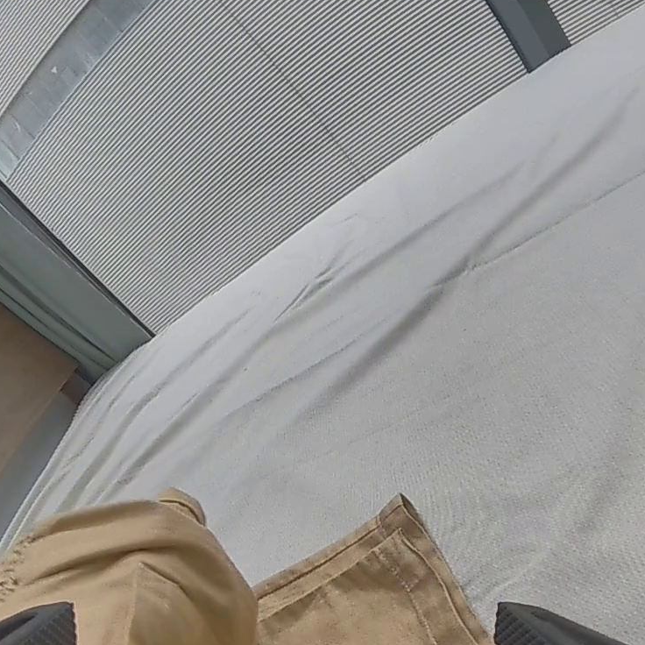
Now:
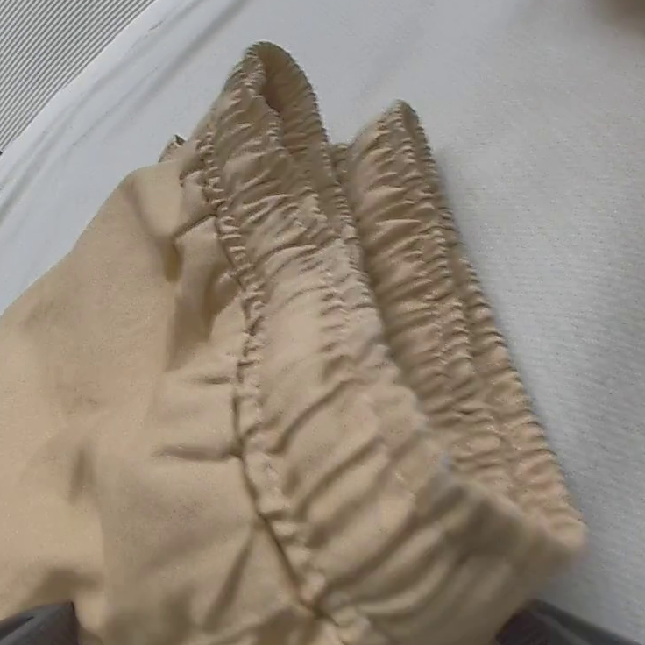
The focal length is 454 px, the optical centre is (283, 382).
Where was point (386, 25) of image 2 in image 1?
[593, 430]
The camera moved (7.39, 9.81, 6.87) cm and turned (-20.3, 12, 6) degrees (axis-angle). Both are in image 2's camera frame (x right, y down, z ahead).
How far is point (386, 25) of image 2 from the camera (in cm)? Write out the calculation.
In image 1: (593, 430)
Lens distortion: too large to triangulate
Depth: about 18.3 cm
